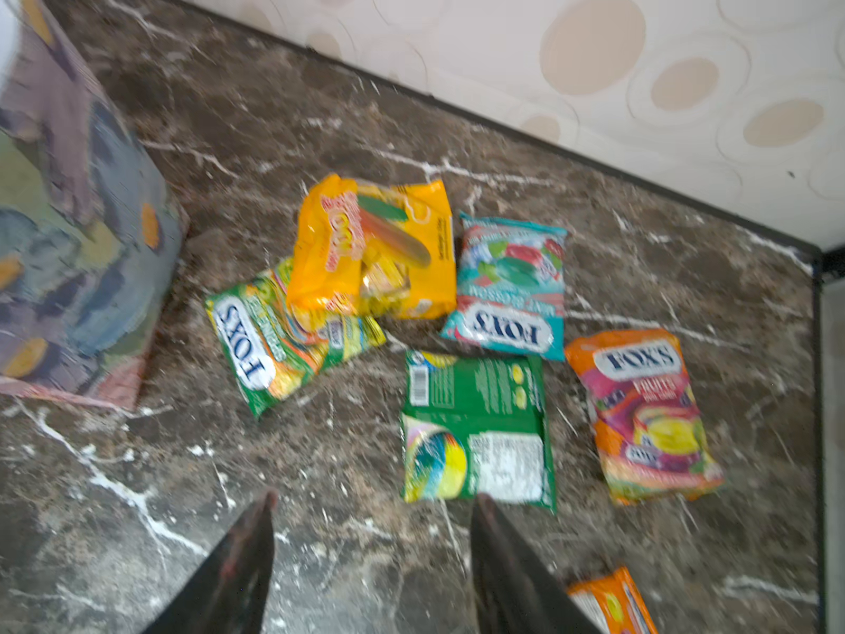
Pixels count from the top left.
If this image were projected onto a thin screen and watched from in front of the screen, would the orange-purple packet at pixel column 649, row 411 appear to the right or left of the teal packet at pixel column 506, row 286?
right
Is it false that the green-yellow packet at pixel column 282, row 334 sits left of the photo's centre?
no
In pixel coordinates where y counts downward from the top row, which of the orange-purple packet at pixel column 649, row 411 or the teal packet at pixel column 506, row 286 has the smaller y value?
the teal packet
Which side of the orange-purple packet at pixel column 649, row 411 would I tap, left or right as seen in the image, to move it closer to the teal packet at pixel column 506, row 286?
right
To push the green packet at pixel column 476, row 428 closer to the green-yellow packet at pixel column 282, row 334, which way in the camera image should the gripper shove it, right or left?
left
